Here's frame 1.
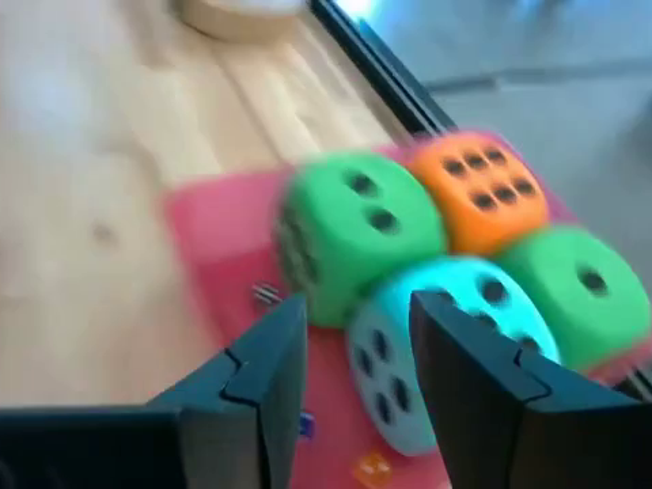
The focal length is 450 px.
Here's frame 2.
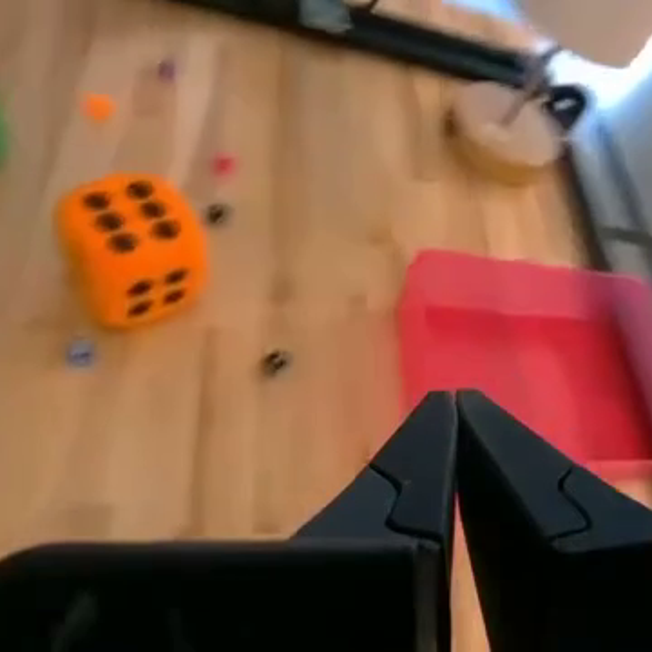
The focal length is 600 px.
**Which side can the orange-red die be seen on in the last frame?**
left

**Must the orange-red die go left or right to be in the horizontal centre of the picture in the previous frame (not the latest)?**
left

